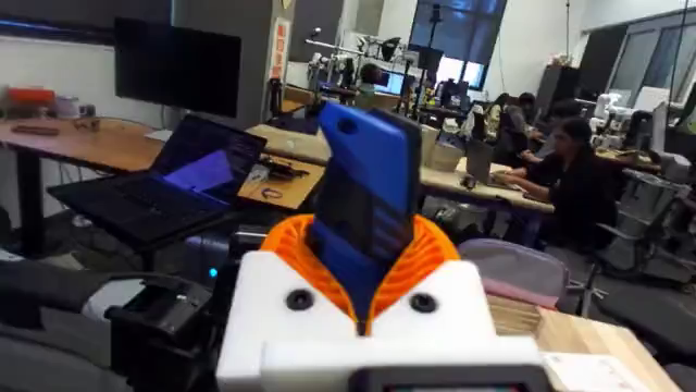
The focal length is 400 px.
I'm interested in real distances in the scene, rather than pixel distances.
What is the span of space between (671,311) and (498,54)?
15.302 feet

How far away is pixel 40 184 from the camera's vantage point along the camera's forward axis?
6.417 ft

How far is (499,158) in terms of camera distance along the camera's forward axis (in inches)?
161.45

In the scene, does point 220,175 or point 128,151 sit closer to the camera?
point 220,175

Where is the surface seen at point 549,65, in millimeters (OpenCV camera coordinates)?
(2866, -1812, 5795)

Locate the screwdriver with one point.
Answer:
(368,201)

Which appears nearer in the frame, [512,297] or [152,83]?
[512,297]

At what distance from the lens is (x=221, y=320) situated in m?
0.323

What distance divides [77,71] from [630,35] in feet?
19.510

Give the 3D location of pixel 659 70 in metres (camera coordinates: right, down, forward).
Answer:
(3.513, -1.375, 4.551)

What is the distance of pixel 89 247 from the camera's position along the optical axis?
83.32 inches

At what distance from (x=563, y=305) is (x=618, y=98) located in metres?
3.288

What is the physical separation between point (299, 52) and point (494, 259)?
3.740 m

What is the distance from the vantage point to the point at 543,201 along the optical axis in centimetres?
216.7

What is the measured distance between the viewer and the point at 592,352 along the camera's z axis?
784 millimetres

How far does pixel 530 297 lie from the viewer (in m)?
0.786

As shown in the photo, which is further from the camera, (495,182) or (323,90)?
(323,90)

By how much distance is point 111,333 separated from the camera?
315mm
